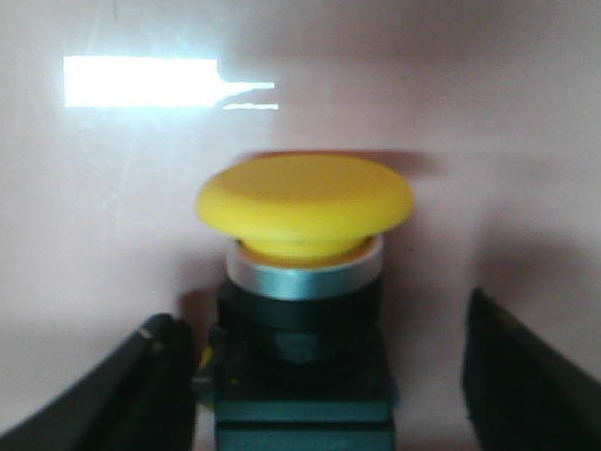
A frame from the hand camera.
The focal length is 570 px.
Question: Straight-line distance, point 167,285 to the button at pixel 303,212?
Answer: 5.5 cm

Question: Is the button at pixel 303,212 less than 20 cm away from where the picture was taken? (Y/N)
Answer: Y

Question: how far away is point 2,83 from the camera in this shot
Answer: 12.2 cm

Question: Estimate how far from the lens point 300,152 is.
Answer: 12.5 cm

